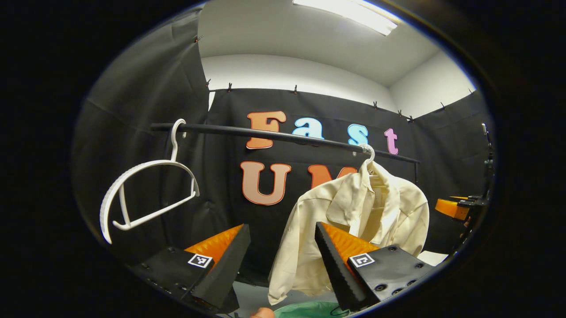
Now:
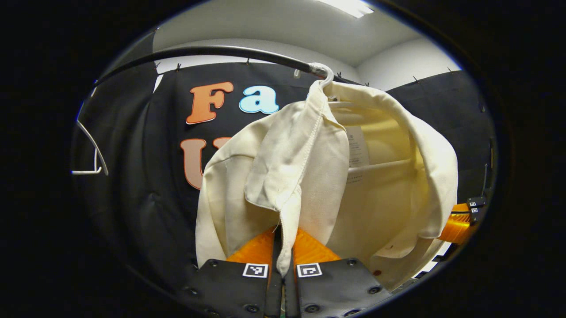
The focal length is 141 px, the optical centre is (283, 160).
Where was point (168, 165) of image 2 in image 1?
[225, 179]
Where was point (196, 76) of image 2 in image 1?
[250, 100]
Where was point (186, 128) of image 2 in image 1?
[246, 152]
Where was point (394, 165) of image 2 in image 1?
hidden
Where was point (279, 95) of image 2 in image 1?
[324, 128]
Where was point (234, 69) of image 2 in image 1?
[283, 96]
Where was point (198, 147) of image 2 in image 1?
[257, 169]
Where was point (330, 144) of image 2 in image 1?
[363, 199]
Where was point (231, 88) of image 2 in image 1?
[283, 118]
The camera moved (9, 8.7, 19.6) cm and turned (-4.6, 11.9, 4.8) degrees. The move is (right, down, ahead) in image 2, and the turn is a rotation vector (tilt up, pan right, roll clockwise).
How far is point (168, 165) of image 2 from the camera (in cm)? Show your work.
Same point in image 1: (225, 179)
Lens distortion: too large to triangulate
Depth ≈ 59.3 cm
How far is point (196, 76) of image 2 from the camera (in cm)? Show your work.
Same point in image 1: (250, 100)
Lens distortion: too large to triangulate
Depth ≈ 63.2 cm
